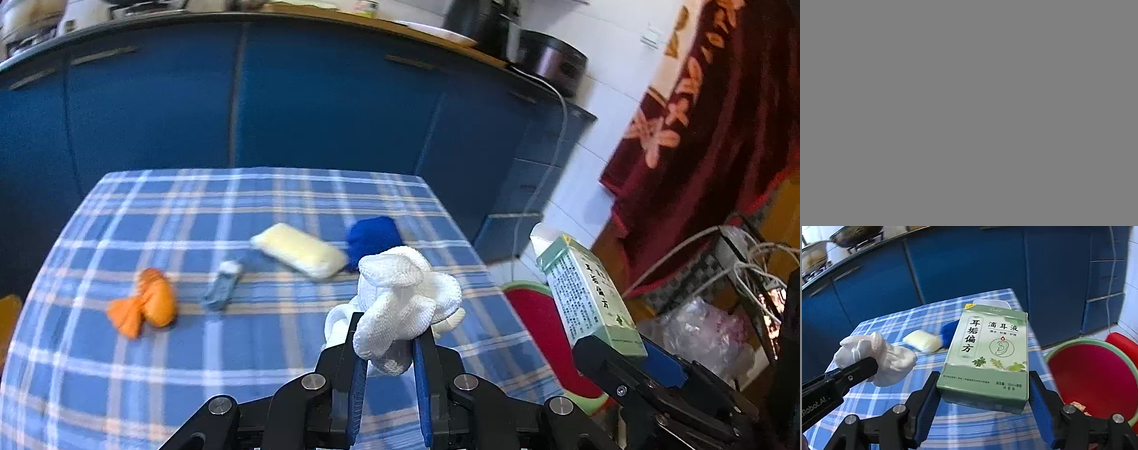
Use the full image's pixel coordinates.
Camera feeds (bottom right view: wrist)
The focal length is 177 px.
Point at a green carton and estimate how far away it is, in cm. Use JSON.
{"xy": [990, 356], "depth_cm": 11.5}
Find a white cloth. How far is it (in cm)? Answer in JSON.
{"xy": [884, 357], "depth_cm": 16.2}
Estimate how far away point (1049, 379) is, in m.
0.245
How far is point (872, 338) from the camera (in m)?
0.155
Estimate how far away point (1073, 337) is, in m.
1.033
